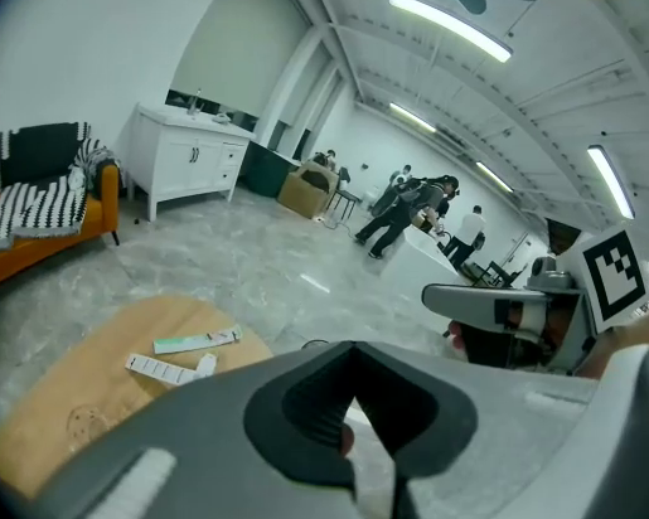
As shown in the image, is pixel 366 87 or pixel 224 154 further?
pixel 366 87

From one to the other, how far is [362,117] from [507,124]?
3618 millimetres

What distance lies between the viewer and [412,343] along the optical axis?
1.483 m

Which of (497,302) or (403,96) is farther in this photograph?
(403,96)

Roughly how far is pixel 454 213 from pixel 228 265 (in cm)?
548.6

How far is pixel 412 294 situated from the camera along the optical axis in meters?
2.087

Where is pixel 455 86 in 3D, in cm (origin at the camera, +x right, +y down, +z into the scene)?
(191.3, -266.7, 182.3)

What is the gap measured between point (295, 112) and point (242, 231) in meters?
2.703

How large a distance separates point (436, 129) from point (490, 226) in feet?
10.506

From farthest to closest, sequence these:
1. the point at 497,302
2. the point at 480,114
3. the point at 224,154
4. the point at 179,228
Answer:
the point at 480,114 → the point at 224,154 → the point at 179,228 → the point at 497,302

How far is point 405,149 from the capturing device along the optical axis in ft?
14.126

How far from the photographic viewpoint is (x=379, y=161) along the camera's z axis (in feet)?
15.307

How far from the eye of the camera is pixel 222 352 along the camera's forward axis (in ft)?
1.549

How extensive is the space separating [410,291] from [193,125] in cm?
259.0

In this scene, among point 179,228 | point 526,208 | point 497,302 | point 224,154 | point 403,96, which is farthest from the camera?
point 526,208

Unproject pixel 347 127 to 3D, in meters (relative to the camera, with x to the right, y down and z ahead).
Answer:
(0.536, -3.622, 4.536)

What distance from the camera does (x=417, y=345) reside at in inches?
58.14

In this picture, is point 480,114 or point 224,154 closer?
point 224,154

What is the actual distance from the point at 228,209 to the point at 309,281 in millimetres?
1192

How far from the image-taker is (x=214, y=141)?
138.1 centimetres

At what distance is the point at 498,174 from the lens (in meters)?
3.078

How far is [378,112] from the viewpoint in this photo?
4.066 m

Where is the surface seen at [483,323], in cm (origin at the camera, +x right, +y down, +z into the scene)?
(12.0, 5.2, 11.4)
